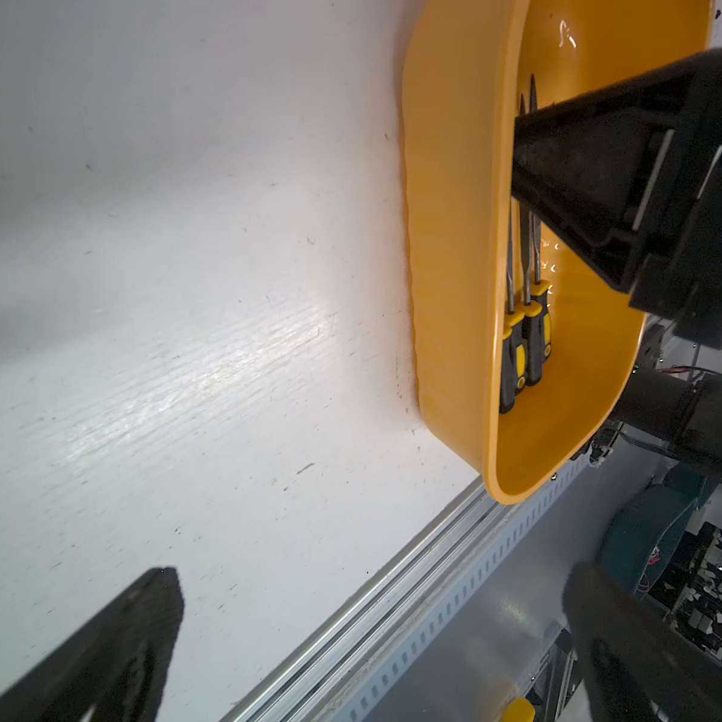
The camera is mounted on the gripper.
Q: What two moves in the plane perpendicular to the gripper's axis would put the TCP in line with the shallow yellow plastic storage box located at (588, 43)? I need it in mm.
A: It's 122 mm to the right and 133 mm up.
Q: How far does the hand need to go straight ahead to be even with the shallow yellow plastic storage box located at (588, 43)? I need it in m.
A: Around 0.220 m forward.
